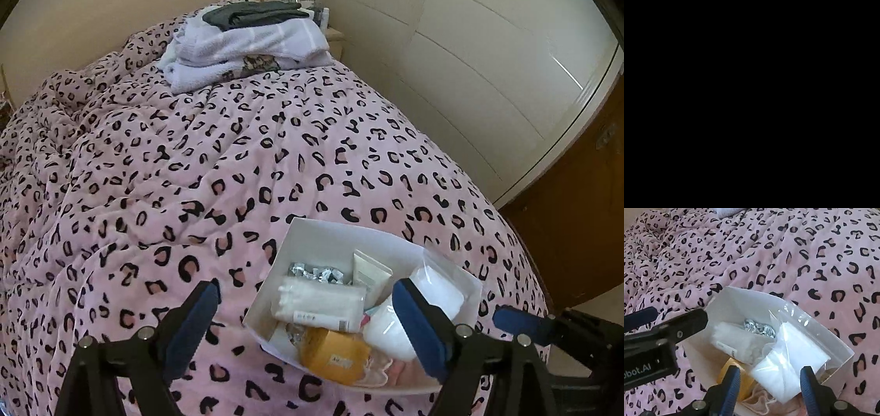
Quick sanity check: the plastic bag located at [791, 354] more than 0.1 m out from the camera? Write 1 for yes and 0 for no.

1

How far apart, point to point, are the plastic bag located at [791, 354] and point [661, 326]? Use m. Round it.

0.13

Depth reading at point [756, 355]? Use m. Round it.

0.22

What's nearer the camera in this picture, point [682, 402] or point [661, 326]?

point [661, 326]

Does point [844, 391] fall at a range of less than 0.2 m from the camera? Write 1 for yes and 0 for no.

0

